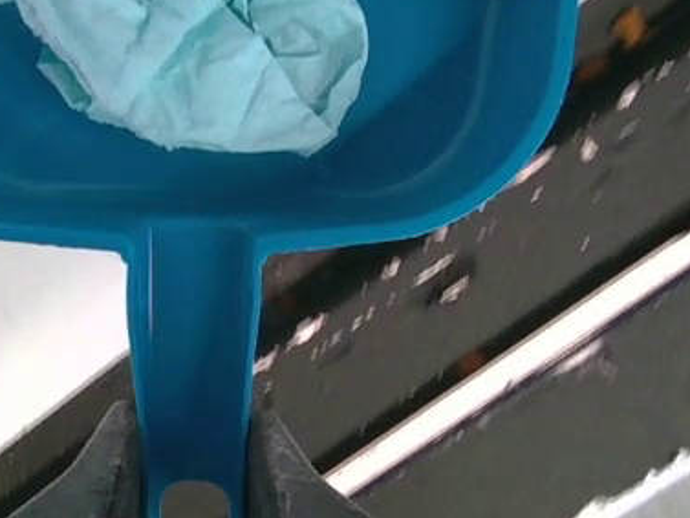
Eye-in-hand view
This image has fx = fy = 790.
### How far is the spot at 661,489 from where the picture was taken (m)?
0.284

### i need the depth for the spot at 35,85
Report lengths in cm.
13.3

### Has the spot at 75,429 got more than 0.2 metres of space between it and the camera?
yep

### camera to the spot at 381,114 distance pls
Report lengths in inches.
5.6

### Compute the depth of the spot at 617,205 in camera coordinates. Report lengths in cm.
25.0

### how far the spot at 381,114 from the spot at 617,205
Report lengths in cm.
13.1

